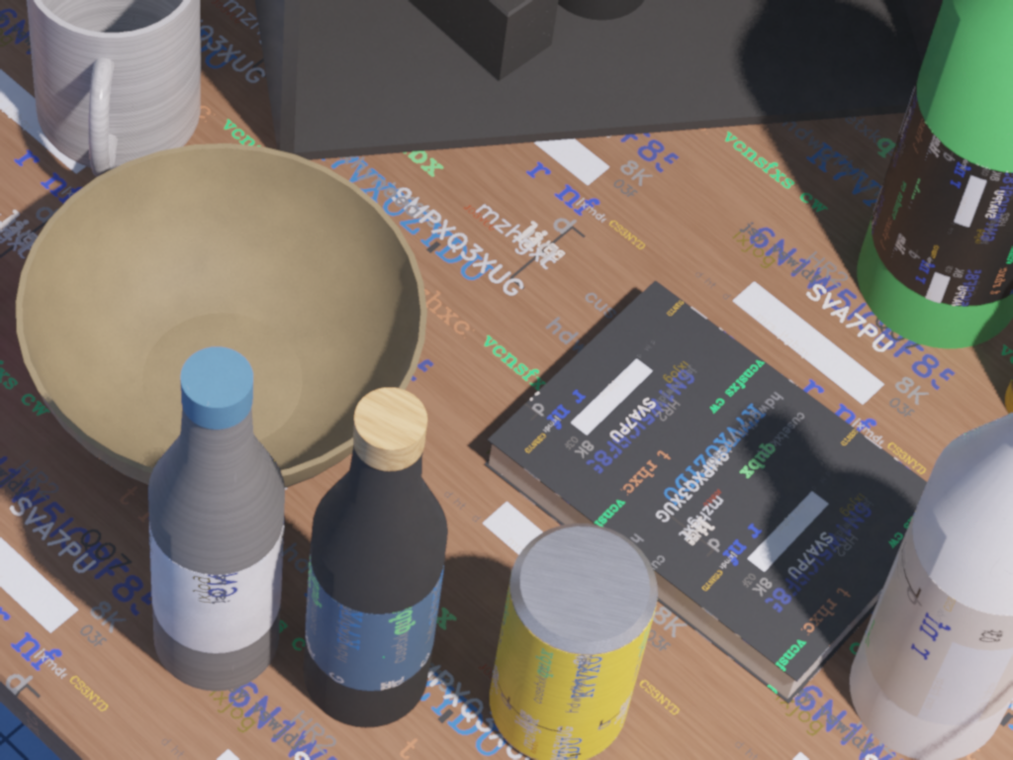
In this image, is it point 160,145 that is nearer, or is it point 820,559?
point 820,559

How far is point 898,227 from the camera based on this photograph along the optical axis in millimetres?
1457

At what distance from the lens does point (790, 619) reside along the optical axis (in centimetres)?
138.8

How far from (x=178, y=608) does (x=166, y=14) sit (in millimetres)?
377

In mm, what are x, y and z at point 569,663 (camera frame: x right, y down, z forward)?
(28, 125, 1272)

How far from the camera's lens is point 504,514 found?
1.434 metres

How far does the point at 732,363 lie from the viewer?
1.464 metres

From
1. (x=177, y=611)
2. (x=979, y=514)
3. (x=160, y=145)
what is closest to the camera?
(x=979, y=514)

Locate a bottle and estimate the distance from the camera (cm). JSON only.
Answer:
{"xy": [216, 532], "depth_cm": 124.7}

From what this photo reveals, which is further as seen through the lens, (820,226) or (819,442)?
(820,226)

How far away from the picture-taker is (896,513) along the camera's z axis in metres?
1.425

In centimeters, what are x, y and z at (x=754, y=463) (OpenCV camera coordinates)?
(12.3, 4.2, 143.3)

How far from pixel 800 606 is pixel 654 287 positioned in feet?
0.637

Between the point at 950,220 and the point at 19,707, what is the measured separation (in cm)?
51.0

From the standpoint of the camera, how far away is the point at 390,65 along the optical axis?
1.570m

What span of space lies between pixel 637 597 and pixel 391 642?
4.46 inches

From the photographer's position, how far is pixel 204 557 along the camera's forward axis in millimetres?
1259

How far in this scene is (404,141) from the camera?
1.544m
